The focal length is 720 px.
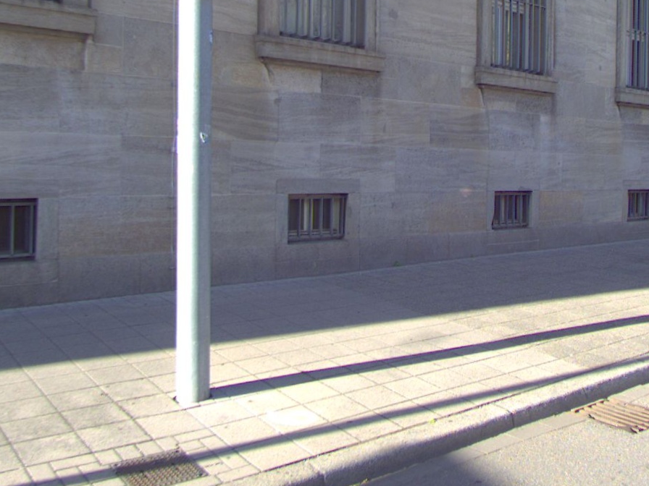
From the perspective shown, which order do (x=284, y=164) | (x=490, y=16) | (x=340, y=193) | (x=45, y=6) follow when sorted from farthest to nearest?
(x=490, y=16) → (x=340, y=193) → (x=284, y=164) → (x=45, y=6)

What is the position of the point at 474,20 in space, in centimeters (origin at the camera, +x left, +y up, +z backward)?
(-202, 289, -935)

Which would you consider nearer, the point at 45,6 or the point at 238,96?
the point at 45,6

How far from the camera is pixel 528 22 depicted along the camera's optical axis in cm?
1036

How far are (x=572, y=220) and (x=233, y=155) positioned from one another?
5.84 meters

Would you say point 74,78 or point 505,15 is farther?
point 505,15

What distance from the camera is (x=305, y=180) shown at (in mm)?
8070

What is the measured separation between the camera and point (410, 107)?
884 centimetres

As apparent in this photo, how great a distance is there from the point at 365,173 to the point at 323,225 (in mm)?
785

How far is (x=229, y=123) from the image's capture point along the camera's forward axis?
7493mm

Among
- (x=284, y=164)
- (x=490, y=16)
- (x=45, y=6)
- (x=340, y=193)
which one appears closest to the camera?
(x=45, y=6)

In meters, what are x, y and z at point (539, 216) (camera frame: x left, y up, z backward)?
(-3.20, 0.37, -10.42)

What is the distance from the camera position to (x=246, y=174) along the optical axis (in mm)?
7673

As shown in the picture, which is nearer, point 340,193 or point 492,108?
point 340,193

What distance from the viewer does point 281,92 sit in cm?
783

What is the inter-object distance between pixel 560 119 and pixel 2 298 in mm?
7839

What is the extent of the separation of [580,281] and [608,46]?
5.03 meters

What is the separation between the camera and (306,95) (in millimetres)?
7990

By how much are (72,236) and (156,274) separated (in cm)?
86

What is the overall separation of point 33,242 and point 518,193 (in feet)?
21.7

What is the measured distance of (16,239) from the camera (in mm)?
6663

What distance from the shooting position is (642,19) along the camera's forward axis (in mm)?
11557

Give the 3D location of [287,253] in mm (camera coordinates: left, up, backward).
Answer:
(382, -105, -8051)
